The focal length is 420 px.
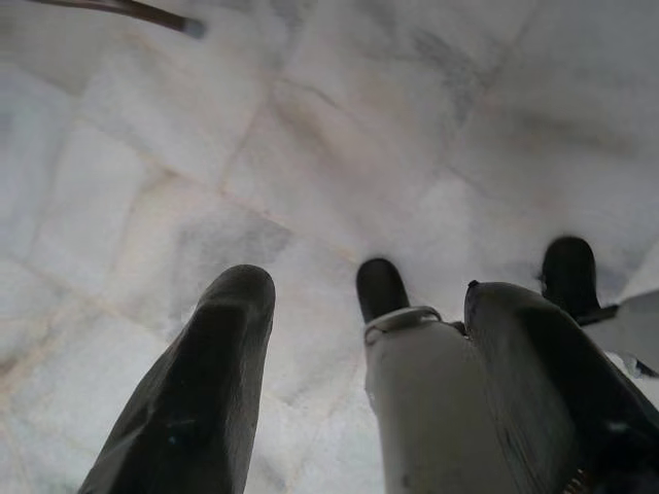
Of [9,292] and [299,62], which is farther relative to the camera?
[9,292]

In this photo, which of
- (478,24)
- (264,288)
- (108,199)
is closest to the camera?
(264,288)

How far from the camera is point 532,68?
60.4cm

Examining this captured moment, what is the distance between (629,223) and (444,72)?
0.352 metres

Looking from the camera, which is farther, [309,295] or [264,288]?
[309,295]

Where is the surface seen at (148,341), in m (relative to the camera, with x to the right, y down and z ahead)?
(-0.302, 0.156, 0.678)

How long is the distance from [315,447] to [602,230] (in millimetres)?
551

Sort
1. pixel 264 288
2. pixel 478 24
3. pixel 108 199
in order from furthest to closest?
pixel 108 199 > pixel 478 24 > pixel 264 288

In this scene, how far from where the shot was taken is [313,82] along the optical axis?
0.638 m

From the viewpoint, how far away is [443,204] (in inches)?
24.61

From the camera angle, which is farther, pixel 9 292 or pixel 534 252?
pixel 9 292

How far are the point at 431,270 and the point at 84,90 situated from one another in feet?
2.077

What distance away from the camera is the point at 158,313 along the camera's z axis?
2.214ft

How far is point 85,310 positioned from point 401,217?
540mm

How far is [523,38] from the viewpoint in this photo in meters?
0.604

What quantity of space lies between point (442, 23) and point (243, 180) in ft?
1.258

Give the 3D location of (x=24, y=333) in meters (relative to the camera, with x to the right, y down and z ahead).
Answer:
(-0.524, 0.150, 0.699)

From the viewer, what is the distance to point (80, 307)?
0.687m

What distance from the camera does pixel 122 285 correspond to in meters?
0.679

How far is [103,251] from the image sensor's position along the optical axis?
680mm

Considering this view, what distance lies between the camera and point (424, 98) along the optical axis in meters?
0.621

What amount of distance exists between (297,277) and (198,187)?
0.213 m

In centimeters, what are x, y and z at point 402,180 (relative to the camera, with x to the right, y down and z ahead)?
(10.6, -10.0, 63.0)
